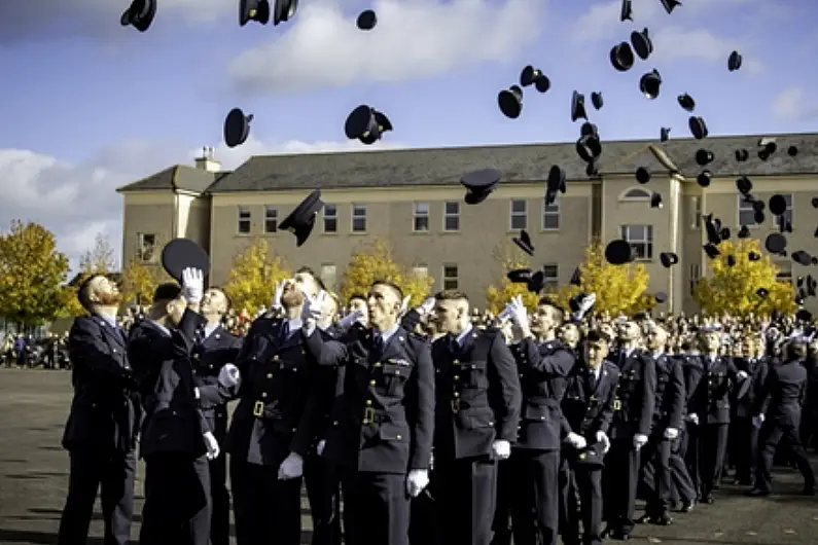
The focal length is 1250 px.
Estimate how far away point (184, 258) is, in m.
8.344
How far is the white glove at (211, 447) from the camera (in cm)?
855.5
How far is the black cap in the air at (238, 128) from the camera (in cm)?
1074.2
